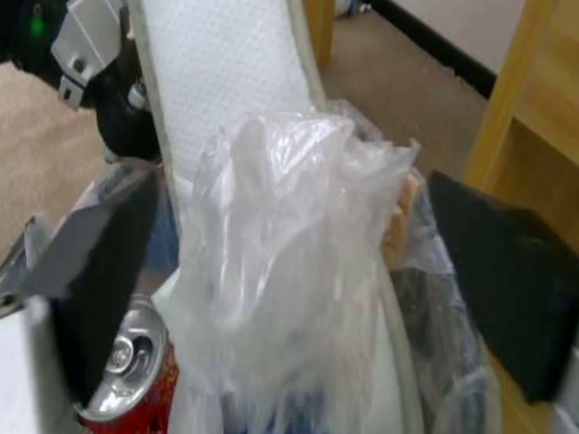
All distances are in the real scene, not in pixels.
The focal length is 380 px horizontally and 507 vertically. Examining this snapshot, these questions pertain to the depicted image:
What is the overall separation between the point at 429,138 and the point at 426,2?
0.37 metres

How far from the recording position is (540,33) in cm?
21.3

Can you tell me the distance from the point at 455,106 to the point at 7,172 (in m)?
1.06

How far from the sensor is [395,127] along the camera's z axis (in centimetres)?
90.2

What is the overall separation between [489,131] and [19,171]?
0.90 metres

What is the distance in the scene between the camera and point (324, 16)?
978mm

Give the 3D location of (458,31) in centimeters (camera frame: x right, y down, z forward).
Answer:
(44.3, -36.7, 99.3)

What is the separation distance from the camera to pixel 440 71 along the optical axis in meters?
1.04

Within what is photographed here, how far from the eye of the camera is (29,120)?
887 millimetres

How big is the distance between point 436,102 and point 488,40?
0.16m

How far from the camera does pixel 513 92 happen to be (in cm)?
23.5

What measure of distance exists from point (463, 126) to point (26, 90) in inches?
44.45

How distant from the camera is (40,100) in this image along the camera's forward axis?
0.93m

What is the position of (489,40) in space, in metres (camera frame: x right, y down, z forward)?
(0.486, -0.324, 0.929)

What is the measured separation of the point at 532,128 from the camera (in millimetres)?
231

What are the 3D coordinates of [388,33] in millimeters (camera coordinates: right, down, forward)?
(303, -425, 1153)

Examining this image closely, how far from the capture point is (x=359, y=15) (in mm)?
1215
